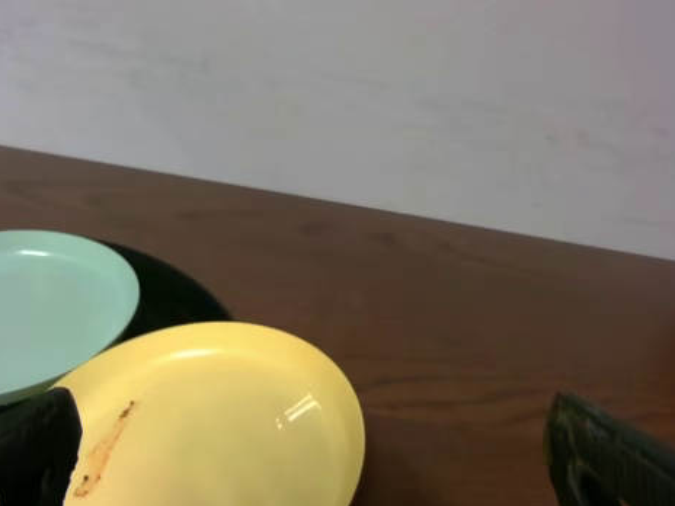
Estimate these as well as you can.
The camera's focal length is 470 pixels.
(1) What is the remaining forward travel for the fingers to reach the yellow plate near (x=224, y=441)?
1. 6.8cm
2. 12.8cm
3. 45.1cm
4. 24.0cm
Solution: 2. 12.8cm
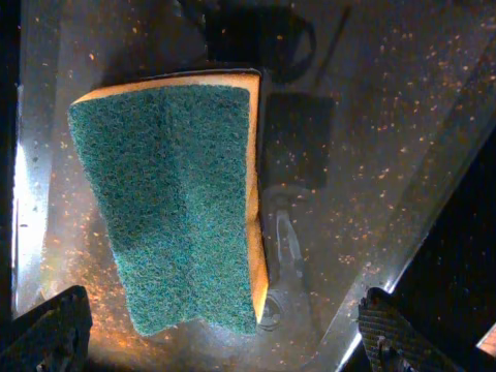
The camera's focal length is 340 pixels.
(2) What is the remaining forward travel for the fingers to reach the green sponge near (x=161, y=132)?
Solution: 2.5cm
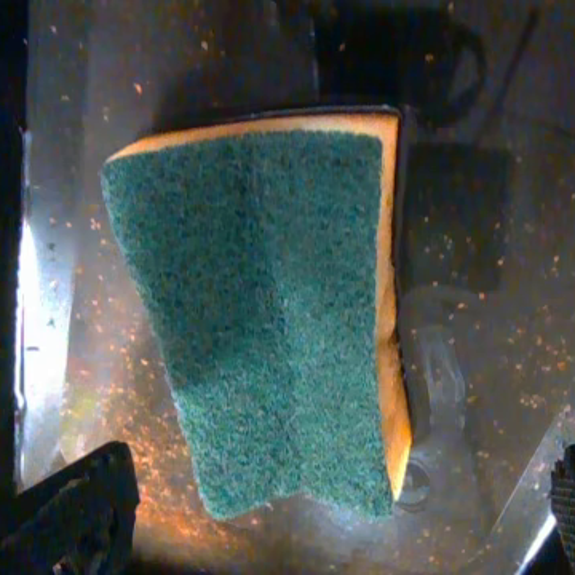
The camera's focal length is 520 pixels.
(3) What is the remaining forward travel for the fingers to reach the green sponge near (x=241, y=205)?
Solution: 2.5cm
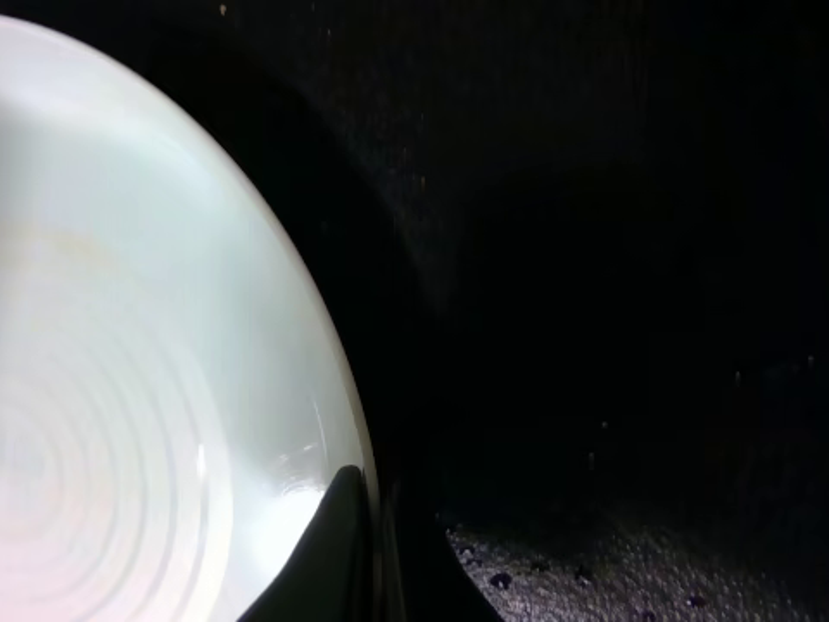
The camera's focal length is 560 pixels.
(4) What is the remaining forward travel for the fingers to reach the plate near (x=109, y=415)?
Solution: 2.2cm
